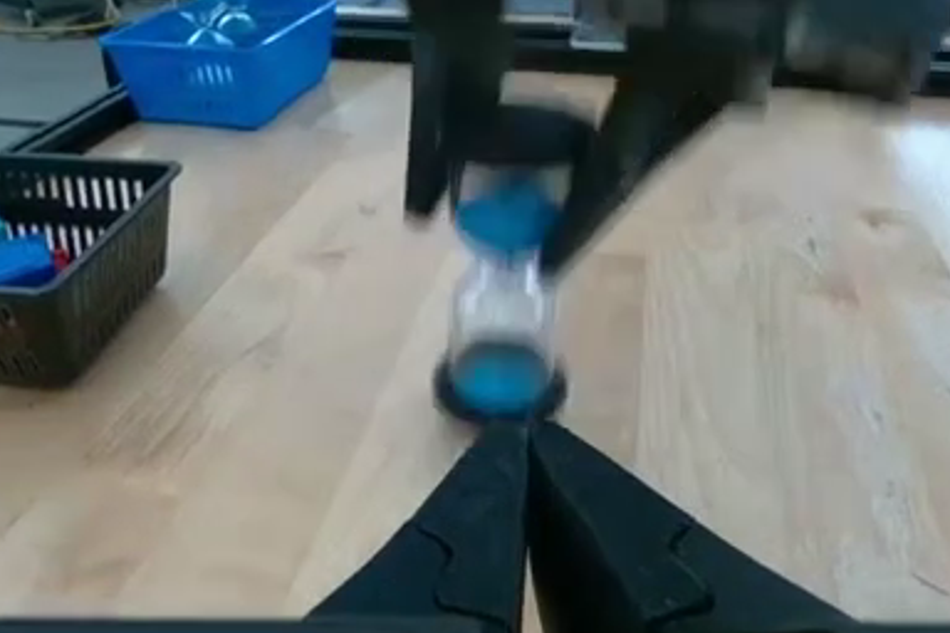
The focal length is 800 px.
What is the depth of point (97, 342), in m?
0.317
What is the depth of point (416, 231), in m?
0.408
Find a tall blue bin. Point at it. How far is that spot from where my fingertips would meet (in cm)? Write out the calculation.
Where the fingertips would meet: pixel (516, 447), depth: about 11.0 cm
Tall blue bin: pixel (213, 75), depth: about 50.9 cm
Ahead = object depth - fingertip depth = 50.9 - 11.0 = 39.9 cm
Right of the fingertips: about -15.5 cm
Down from the fingertips: about -16.7 cm
Total distance = sqrt(ahead^2 + right^2 + down^2) = sqrt(39.9^2 + (-15.5)^2 + (-16.7)^2) = 45.9 cm
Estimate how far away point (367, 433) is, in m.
0.282
